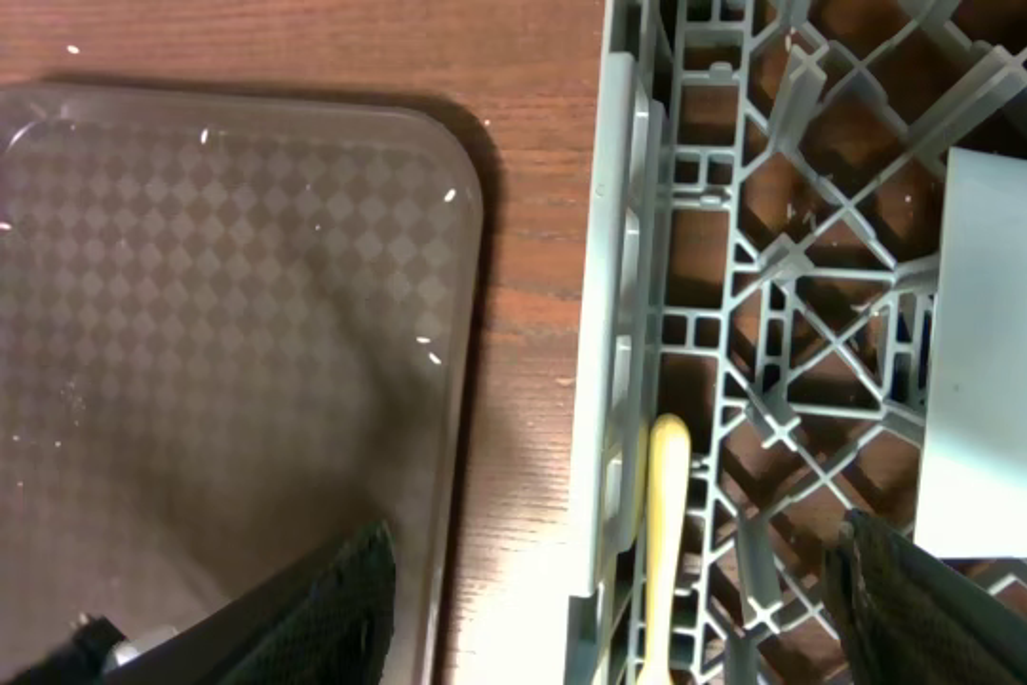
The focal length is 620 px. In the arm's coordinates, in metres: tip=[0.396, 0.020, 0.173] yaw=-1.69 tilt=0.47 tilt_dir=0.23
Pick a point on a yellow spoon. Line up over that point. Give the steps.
Yellow spoon: at (670, 457)
Going straight down, the gripper lands at: (670, 432)
Gap right in the image ≈ 0.000 m
Gap up in the image ≈ -0.010 m
Image right, in the arm's axes = (cos(yaw), sin(yaw)) = (cos(-1.69), sin(-1.69)) = (-0.119, -0.993)
Image up, in the arm's axes = (-sin(yaw), cos(yaw)) = (0.993, -0.119)
Move = gap right × image right + gap up × image up = 0.000 × (-0.119, -0.993) + (-0.010) × (0.993, -0.119) = (-0.010, 0.001) m
New position = tip + move = (0.396, 0.020) + (-0.010, 0.001) = (0.386, 0.021) m
Length of the move = √((-0.010)² + 0.001²) = 0.010 m
Lined up to begin with (within 0.02 m)? 0.010 < 0.02, so yes
